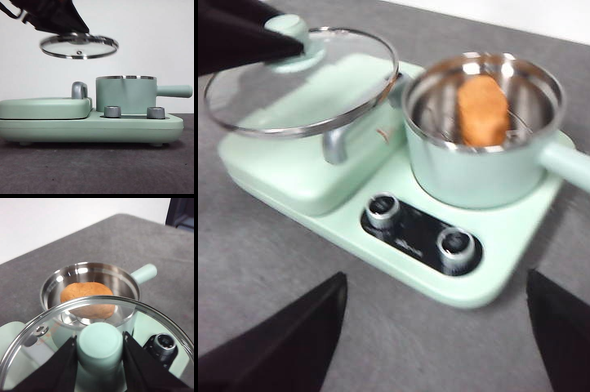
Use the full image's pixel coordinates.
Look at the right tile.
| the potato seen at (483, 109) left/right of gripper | Right. |
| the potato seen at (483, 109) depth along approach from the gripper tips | 26 centimeters. |
